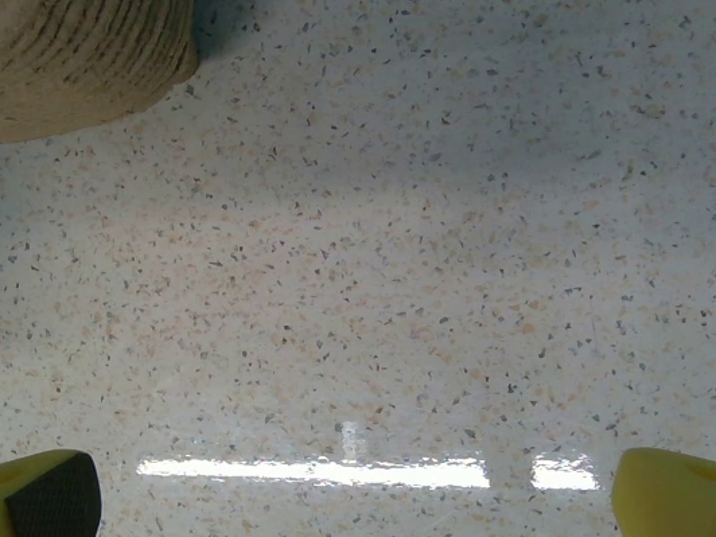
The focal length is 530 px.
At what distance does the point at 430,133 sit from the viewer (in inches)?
7.47

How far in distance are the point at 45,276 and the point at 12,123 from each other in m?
0.10

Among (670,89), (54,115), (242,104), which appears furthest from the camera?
(242,104)

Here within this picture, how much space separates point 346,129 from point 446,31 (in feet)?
0.16

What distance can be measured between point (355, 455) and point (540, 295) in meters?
0.09

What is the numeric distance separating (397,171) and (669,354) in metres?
0.11

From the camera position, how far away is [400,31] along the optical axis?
188mm

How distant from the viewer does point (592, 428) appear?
18.8cm

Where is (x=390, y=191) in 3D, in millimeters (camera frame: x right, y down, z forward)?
(12, -28, 194)

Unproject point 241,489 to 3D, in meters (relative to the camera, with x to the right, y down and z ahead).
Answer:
(-0.048, 0.092, 0.215)

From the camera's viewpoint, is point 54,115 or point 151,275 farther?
point 151,275

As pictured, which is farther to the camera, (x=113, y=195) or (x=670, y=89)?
(x=113, y=195)

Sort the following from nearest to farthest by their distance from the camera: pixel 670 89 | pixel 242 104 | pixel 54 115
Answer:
pixel 54 115, pixel 670 89, pixel 242 104

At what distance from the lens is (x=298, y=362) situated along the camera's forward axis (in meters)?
0.21

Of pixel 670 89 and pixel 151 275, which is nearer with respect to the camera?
pixel 670 89

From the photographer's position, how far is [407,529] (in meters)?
0.20

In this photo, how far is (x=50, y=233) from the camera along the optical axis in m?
0.22

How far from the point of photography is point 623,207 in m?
0.18

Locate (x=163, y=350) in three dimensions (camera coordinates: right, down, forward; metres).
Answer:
(-0.081, 0.034, 0.216)

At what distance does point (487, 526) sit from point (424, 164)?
5.42 inches

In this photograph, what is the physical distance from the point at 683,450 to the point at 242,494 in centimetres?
16.7

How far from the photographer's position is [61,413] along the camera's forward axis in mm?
228

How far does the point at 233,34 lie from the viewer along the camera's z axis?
199 mm
